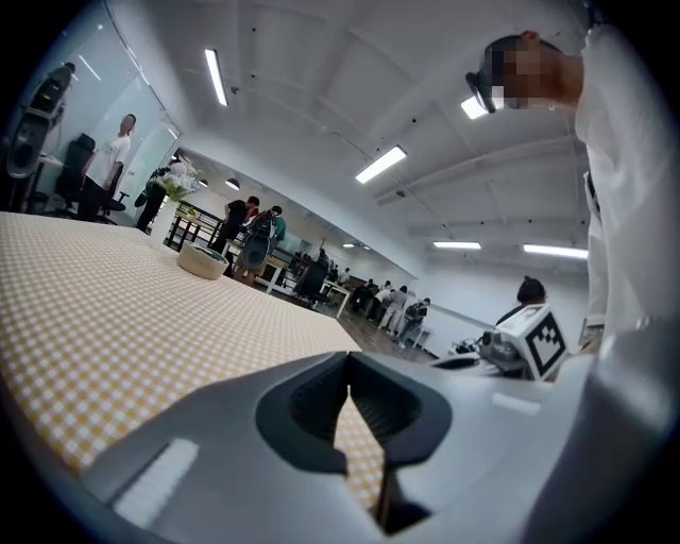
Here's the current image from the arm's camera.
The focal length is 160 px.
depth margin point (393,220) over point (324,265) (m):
1.28
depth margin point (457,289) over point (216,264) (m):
3.55
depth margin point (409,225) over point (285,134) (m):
1.62
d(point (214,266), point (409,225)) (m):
5.02
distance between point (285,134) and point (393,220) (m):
3.70
